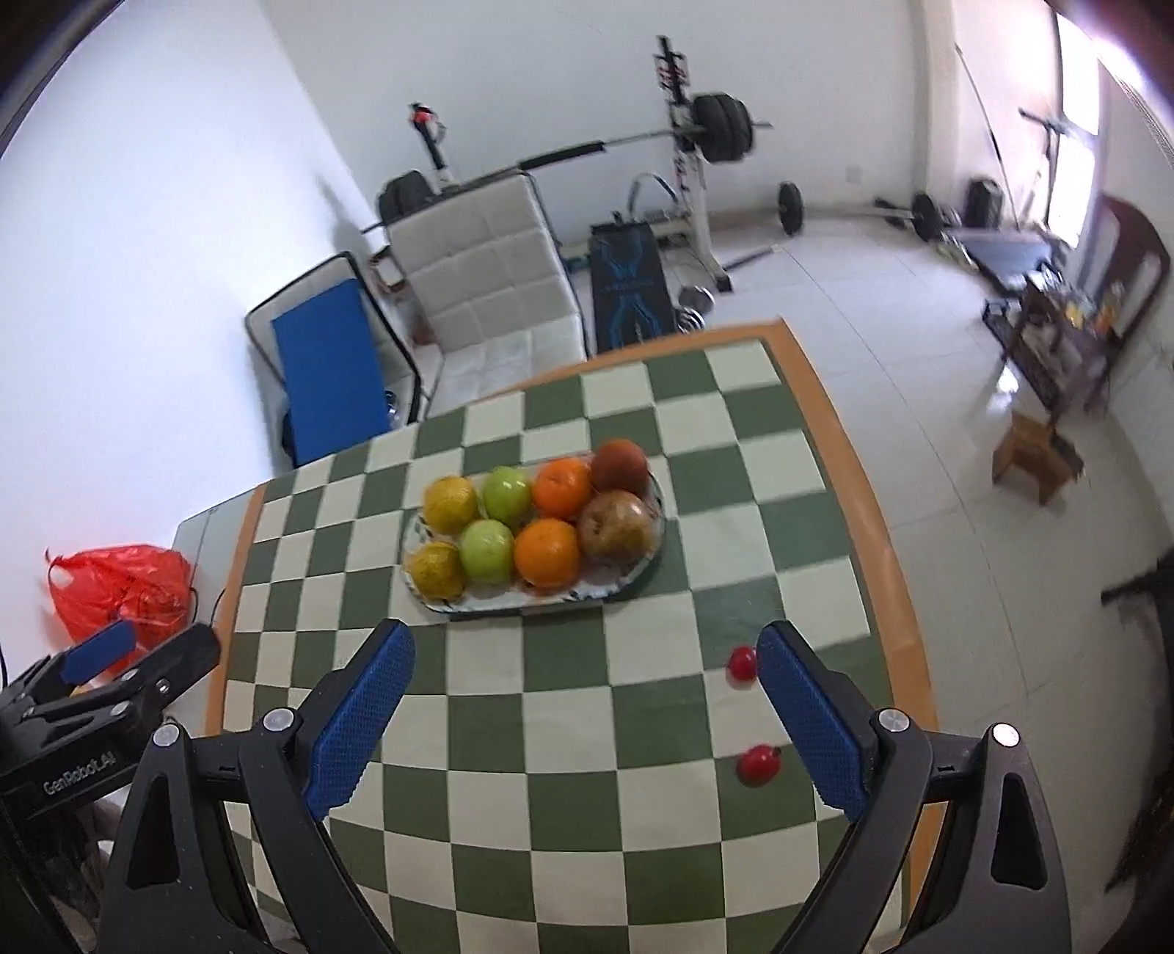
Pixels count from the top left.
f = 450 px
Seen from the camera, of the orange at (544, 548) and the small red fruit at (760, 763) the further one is the orange.
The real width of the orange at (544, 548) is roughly 5.9 cm.
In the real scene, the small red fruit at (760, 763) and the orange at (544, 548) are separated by 25.7 cm, point to point.
